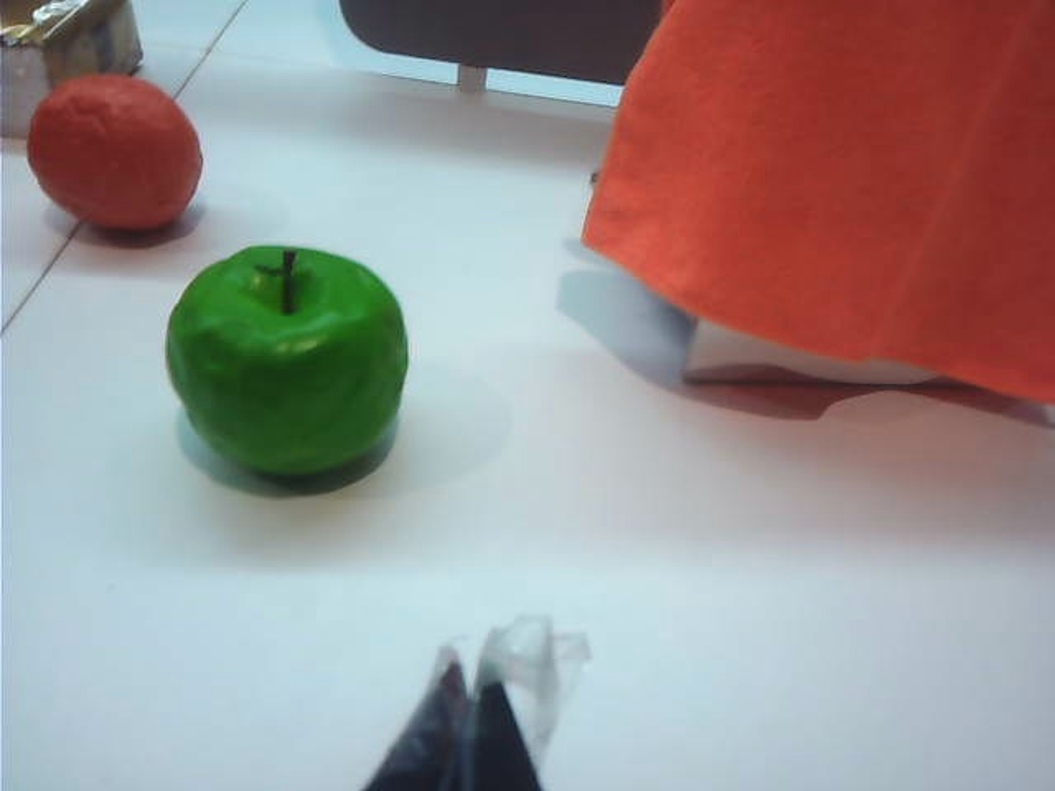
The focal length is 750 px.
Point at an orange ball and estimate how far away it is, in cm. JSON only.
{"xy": [116, 152], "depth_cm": 33.7}
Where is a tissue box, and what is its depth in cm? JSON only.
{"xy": [86, 37], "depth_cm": 44.3}
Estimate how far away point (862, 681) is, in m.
0.251
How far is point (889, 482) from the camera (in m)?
0.329
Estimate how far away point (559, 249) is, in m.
0.436
